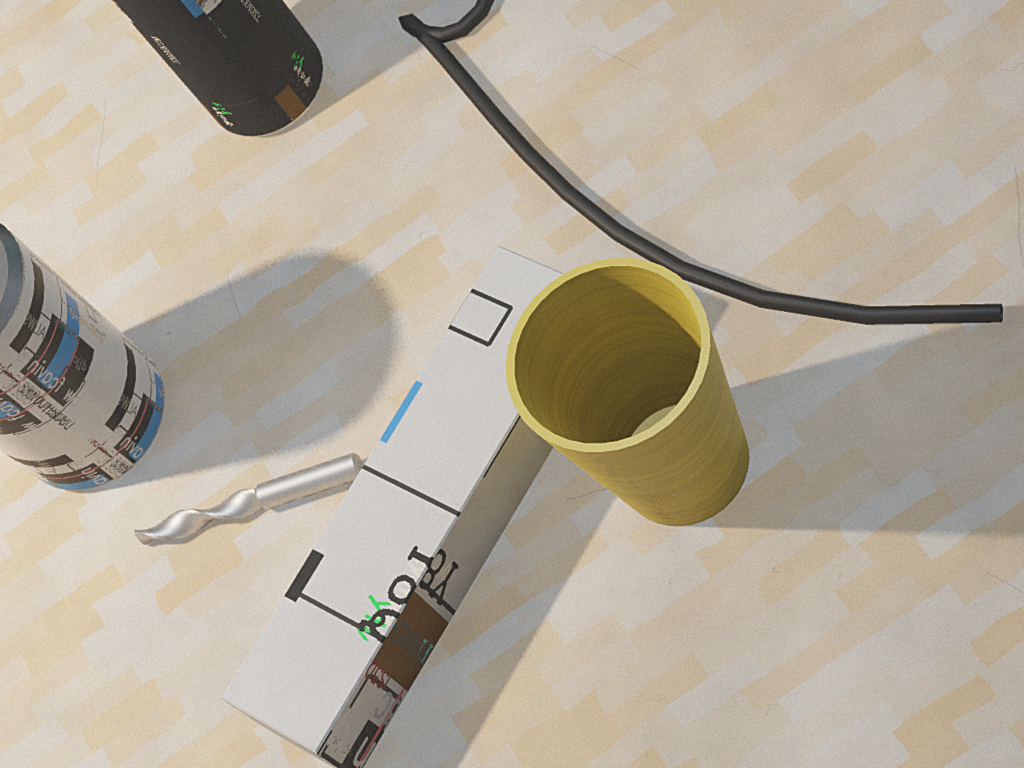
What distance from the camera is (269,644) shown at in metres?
0.86

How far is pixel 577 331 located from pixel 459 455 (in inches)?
2.75

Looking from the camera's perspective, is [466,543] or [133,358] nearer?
[466,543]

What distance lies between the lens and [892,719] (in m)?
0.82

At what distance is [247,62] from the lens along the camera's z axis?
95.8 cm

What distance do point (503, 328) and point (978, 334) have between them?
172 mm

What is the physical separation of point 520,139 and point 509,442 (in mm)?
145

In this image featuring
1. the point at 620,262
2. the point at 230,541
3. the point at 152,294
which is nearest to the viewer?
the point at 620,262

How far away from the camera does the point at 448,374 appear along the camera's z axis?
2.906ft

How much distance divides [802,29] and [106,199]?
0.30 metres

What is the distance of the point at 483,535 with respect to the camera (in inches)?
34.73

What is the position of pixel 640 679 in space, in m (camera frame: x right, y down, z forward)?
(0.046, 0.105, 0.853)

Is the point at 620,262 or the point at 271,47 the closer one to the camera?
the point at 620,262

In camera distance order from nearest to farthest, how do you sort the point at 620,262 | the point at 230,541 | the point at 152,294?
the point at 620,262 < the point at 230,541 < the point at 152,294

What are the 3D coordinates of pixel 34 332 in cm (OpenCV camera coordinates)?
(-17.3, -1.9, 87.4)

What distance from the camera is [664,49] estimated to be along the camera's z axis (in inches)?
37.75

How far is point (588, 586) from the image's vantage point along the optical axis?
0.88 metres

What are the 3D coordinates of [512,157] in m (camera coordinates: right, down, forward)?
(0.000, -0.091, 0.962)

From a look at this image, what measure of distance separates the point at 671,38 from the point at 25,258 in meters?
0.27

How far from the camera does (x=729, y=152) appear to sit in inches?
36.60

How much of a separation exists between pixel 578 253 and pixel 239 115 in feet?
0.52

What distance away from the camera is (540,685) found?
86.5cm

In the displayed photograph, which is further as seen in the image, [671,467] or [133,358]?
[133,358]
